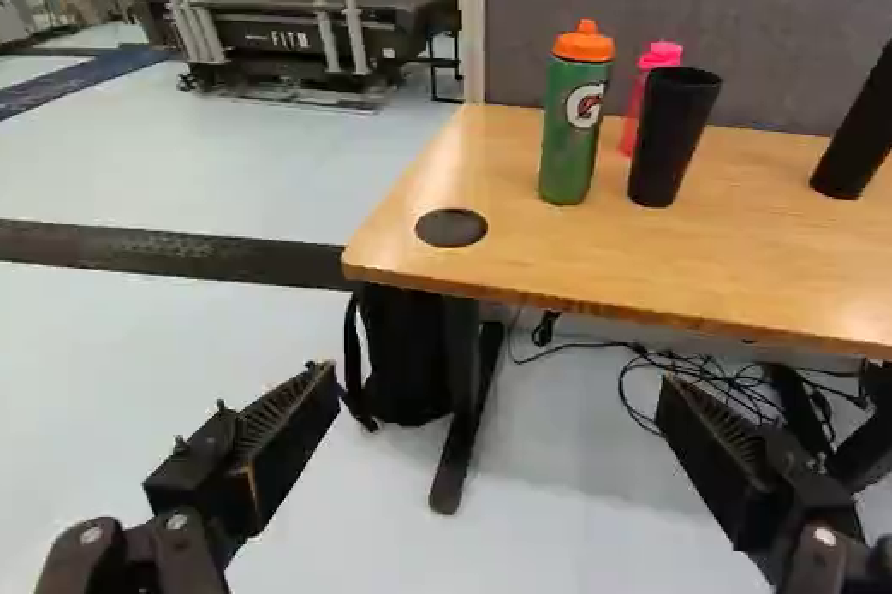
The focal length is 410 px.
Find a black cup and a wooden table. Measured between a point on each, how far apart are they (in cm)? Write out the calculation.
Black cup: at (670, 139), depth ≈ 52.1 cm
Wooden table: at (755, 245), depth ≈ 52.1 cm
Gap across the image ≈ 17.6 cm
Depth gap = 52.1 - 52.1 = 0.0 cm
Distance = √(gap across the image² + depth gap²) = √(17.6² + 0.0²) = 17.6 cm
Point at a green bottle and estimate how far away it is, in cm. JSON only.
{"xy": [576, 124], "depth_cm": 50.5}
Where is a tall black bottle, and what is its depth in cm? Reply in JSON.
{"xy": [887, 108], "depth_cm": 54.1}
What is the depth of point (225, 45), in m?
2.705
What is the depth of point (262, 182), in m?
2.059
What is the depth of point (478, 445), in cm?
104.4
